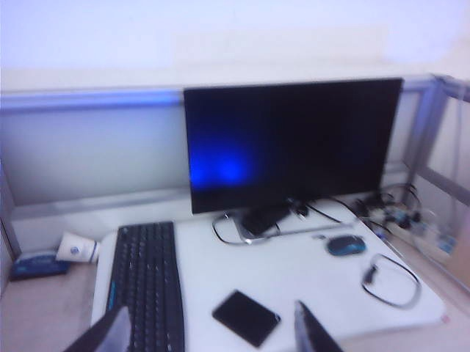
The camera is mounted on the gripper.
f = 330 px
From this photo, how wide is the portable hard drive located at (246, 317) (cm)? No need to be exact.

8cm.

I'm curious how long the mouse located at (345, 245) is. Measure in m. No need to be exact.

0.10m.

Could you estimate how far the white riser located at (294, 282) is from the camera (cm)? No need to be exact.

76cm.

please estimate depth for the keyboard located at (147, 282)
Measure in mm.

725mm.

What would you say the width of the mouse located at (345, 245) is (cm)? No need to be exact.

5cm.

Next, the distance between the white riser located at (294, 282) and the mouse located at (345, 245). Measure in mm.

177mm.

